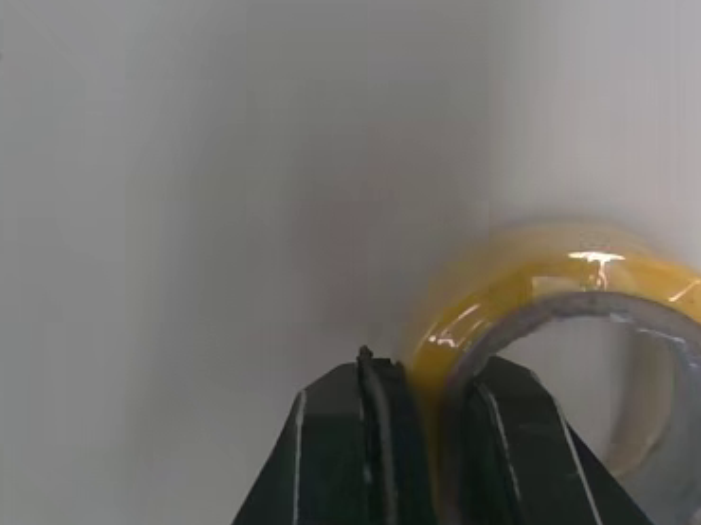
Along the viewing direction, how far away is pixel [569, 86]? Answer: 9 centimeters.
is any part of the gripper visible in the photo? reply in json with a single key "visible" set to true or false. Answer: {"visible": true}
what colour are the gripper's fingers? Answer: the gripper's fingers are black.
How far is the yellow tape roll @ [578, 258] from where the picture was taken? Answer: 9 centimeters.
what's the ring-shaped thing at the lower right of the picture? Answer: a roll of tape
